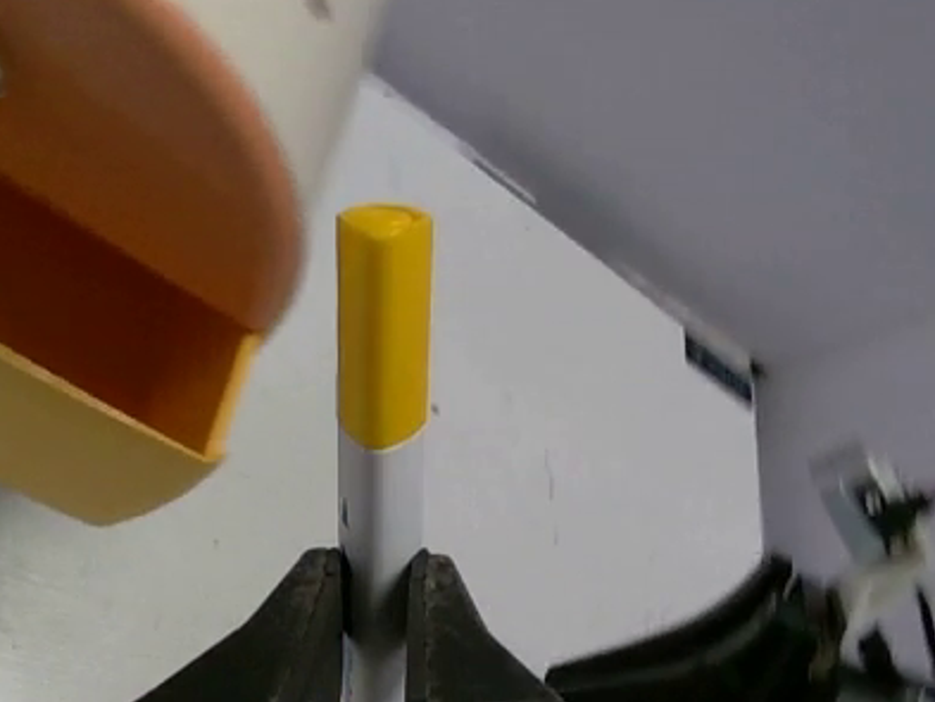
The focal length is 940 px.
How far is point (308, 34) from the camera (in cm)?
26.1
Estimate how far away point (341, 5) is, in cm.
28.6
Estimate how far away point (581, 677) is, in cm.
41.8
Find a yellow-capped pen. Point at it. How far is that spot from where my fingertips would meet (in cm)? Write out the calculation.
Where the fingertips would meet: pixel (379, 573), depth ≈ 14.9 cm
Yellow-capped pen: pixel (379, 239), depth ≈ 11.2 cm
Forward = object depth - fingertip depth = 11.2 - 14.9 = -3.7 cm
Right of the fingertips ≈ 0.1 cm
Down from the fingertips ≈ -4.4 cm
Straight-line distance = √(forward² + right² + down²) = √((-3.7)² + 0.1² + (-4.4)²) = 5.7 cm
